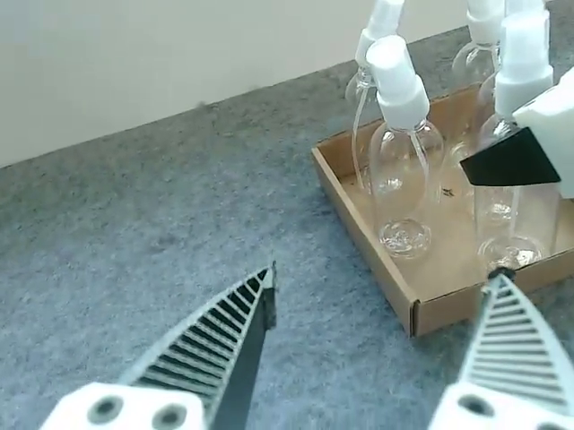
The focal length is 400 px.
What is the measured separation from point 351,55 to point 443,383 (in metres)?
0.366

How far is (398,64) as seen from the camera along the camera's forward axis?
0.570ft

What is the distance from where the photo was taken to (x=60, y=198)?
1.320ft

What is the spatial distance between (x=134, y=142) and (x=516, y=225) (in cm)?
37.5

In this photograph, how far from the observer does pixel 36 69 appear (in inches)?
16.11

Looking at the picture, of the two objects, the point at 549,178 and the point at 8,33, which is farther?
the point at 8,33

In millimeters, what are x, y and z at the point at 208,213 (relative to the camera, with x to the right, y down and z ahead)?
(-66, -1, 343)

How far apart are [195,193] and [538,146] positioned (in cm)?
27.5

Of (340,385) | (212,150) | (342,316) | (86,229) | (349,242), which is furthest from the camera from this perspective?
(212,150)

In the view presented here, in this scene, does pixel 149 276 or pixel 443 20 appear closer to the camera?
pixel 149 276

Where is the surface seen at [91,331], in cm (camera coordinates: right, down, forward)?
(-13.8, 8.2, 28.7)

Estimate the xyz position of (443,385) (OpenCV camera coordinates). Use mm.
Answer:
(83, 90, 214)

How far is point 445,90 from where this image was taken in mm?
389

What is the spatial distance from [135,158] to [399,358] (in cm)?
32.5

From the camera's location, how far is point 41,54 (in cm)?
40.1

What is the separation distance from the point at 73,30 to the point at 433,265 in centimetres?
39.0

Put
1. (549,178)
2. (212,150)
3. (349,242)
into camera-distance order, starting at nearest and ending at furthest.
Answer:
(549,178), (349,242), (212,150)

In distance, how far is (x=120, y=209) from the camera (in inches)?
14.61

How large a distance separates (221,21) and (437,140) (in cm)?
29.2

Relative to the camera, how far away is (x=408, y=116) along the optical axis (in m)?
0.192

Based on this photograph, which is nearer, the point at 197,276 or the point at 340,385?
the point at 340,385

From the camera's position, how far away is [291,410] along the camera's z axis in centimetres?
22.2

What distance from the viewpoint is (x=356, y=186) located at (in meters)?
0.323
